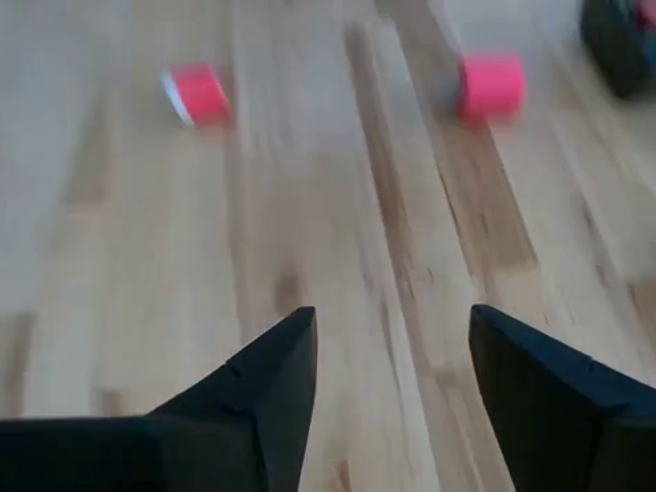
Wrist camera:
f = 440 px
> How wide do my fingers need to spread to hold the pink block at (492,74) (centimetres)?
about 4.1 centimeters
